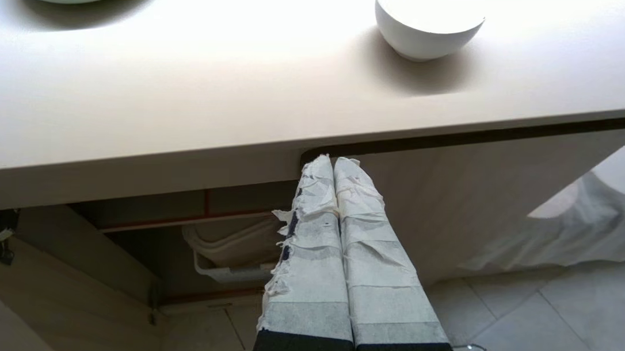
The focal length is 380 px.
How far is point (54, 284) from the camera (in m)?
0.584
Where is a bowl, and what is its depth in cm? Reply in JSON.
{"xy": [430, 18], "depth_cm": 40.9}
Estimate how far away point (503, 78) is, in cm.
40.7
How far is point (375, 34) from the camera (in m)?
0.433
